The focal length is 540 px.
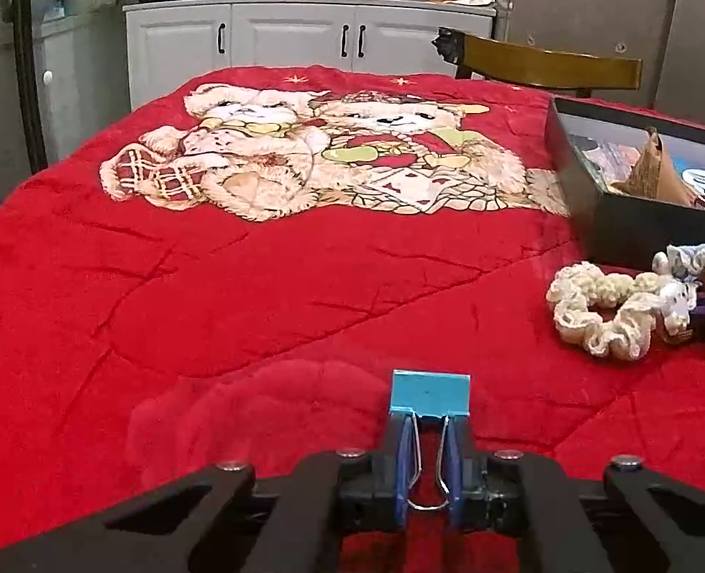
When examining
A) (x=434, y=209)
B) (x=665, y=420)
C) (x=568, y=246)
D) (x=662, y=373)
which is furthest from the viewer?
(x=434, y=209)

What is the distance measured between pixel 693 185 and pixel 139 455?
425 millimetres

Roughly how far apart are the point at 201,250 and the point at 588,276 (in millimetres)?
188

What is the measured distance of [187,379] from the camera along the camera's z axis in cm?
19.1

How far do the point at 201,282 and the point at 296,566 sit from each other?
0.20 meters

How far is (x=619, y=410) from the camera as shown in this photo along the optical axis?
0.18 m

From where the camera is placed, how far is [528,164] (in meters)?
0.39

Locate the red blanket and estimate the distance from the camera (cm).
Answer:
(142, 297), 23.4 cm

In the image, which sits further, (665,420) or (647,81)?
(647,81)

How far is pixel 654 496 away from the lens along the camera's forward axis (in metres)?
0.08

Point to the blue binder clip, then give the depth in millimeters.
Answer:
(430,392), 168 millimeters

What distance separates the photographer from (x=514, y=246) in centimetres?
28.2

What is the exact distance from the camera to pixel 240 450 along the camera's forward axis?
0.535ft

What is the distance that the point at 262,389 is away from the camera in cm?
18.7

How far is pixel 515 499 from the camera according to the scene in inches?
3.66

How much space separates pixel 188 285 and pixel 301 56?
1741 mm

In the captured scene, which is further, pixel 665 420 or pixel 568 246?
pixel 568 246

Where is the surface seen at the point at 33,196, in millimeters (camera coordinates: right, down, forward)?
(-222, -62, 321)

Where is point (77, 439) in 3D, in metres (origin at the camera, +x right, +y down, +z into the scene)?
(-0.096, 0.051, 0.163)
